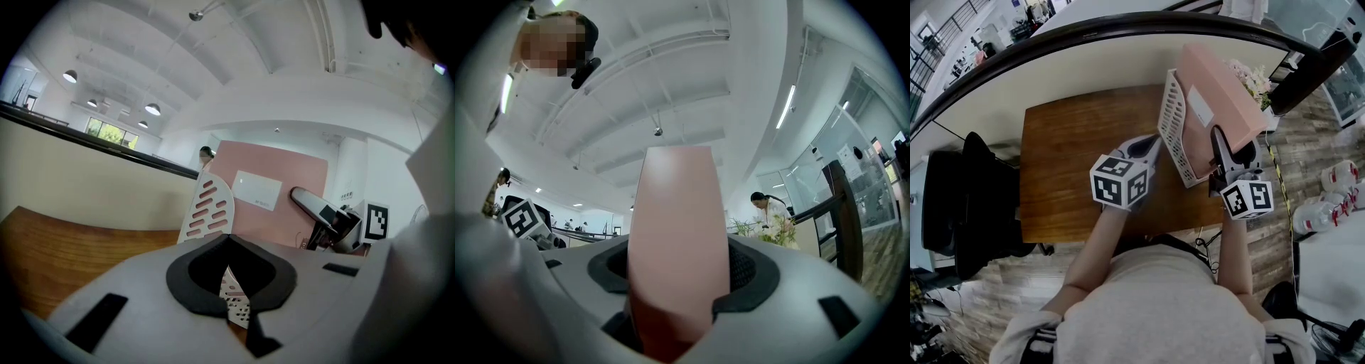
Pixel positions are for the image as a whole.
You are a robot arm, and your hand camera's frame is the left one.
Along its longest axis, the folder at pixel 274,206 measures 7.9cm.
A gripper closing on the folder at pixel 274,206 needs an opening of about 5.0cm.
